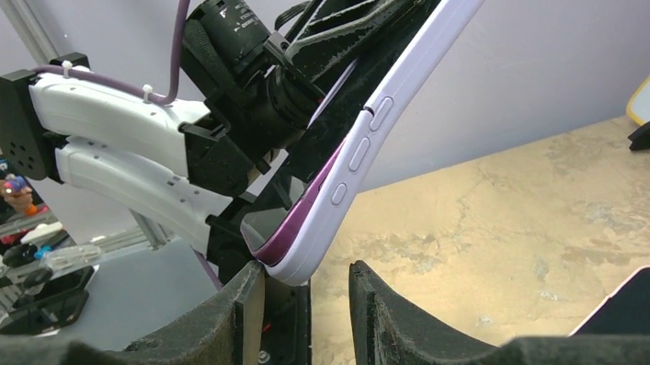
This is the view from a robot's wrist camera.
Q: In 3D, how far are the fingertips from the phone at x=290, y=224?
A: 30 millimeters
